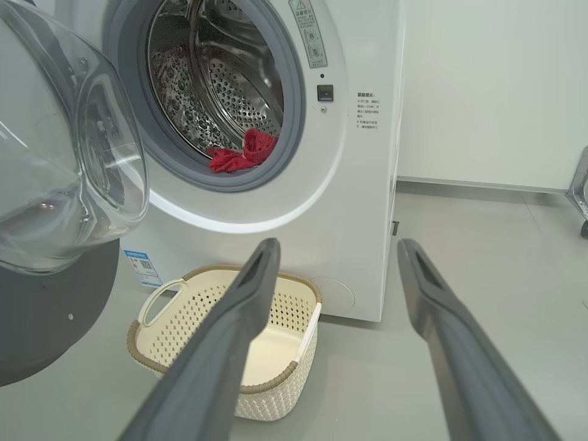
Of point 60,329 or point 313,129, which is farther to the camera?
point 313,129

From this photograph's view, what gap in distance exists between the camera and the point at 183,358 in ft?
0.220

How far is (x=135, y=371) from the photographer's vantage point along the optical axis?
0.588m

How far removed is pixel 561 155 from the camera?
832mm

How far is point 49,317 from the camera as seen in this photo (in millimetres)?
304

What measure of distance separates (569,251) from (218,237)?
0.925m

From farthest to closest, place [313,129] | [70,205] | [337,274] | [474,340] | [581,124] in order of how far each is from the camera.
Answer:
[581,124]
[337,274]
[313,129]
[70,205]
[474,340]

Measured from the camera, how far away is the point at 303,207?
50.0 cm

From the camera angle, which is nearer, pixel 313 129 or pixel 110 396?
pixel 313 129

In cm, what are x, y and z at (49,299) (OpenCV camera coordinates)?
(-24.2, 7.9, 31.0)

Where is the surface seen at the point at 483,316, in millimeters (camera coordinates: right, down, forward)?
(414, 209, 595)

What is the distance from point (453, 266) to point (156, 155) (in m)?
0.729

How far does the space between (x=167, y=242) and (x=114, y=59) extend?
1.062 feet

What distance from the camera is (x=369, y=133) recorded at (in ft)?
1.318

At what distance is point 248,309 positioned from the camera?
0.080m

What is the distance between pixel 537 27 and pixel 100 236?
1.066m

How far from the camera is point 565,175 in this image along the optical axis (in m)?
0.854

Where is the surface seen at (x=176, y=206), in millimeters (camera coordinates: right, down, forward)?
(-223, -26, 597)

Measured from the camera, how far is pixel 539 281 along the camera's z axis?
660 millimetres

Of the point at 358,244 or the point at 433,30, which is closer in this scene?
the point at 358,244

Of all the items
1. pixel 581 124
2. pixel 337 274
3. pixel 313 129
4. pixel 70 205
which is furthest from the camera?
pixel 581 124

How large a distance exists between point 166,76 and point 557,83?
102.5 centimetres

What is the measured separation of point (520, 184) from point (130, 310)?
1.204 meters
